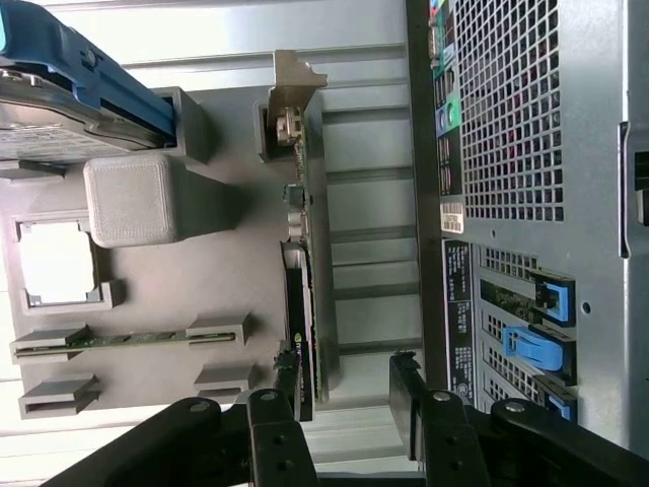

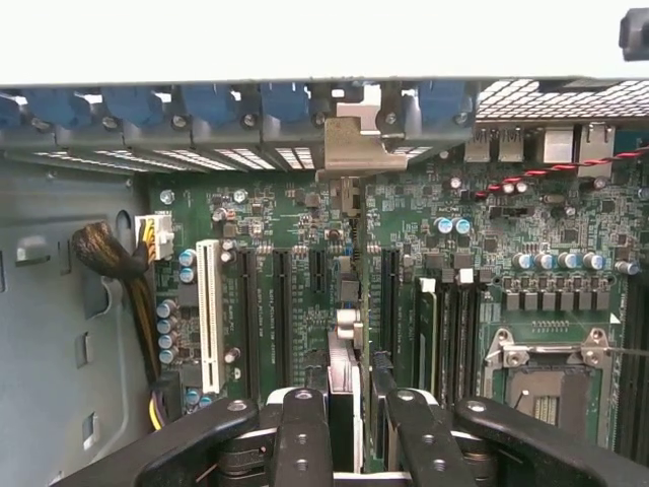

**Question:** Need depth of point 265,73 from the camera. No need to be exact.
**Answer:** 7 centimetres

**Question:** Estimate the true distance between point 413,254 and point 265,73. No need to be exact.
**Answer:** 17 centimetres

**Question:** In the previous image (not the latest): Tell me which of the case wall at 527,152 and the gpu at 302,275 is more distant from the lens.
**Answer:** The gpu

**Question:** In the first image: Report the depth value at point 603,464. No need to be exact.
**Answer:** 8 centimetres

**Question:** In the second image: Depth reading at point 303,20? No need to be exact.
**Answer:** 7 centimetres

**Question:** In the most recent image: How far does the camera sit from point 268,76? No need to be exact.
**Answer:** 7 centimetres

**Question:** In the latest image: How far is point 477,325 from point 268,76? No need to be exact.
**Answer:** 20 centimetres

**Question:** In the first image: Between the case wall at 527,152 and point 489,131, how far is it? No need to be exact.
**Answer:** 3 centimetres

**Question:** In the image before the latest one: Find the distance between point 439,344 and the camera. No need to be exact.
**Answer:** 27 centimetres

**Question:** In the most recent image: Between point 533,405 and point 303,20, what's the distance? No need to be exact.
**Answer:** 25 centimetres

